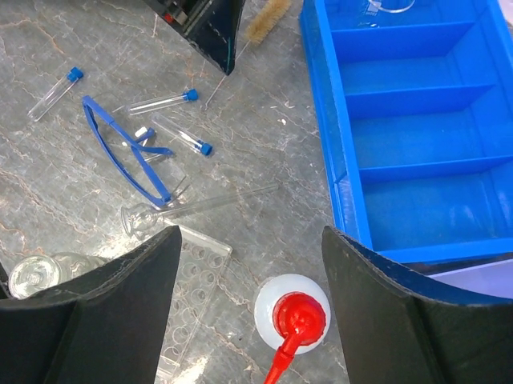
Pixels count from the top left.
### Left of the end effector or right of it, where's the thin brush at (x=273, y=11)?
right

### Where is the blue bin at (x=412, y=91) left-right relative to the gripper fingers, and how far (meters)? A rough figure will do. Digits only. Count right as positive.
+0.17

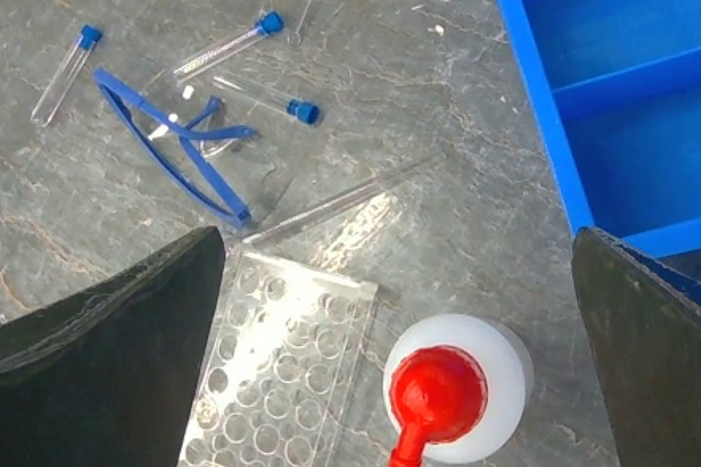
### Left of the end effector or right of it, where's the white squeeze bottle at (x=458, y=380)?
right

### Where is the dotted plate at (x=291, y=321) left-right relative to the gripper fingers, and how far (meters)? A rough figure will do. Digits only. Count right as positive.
-0.07

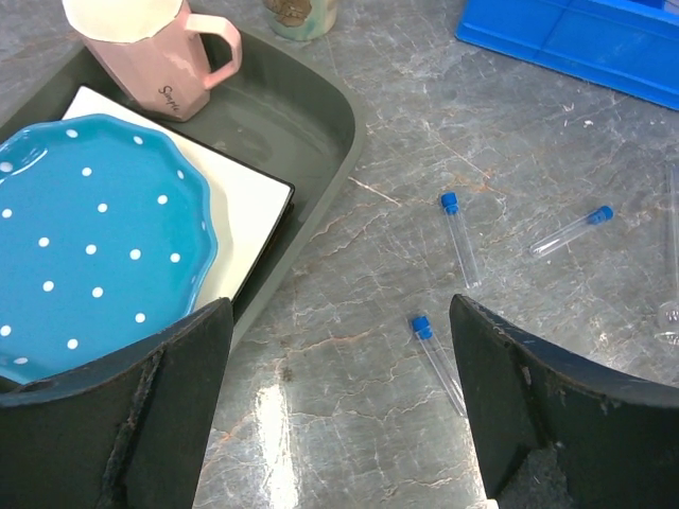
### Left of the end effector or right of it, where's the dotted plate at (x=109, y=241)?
left

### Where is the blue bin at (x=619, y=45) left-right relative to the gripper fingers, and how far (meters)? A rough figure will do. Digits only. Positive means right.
+0.25

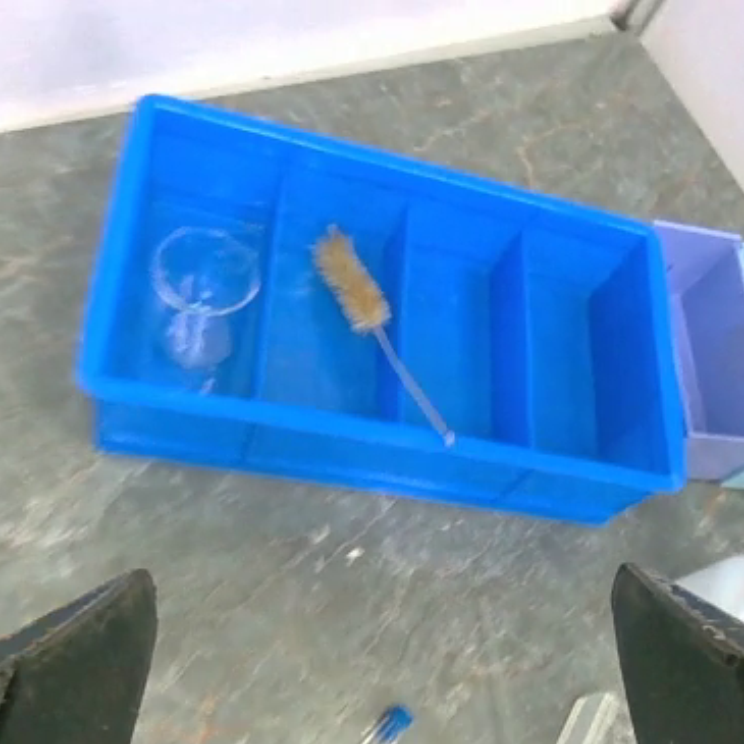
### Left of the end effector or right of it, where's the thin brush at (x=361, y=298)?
left

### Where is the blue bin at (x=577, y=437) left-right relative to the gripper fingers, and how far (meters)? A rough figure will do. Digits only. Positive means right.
+0.13

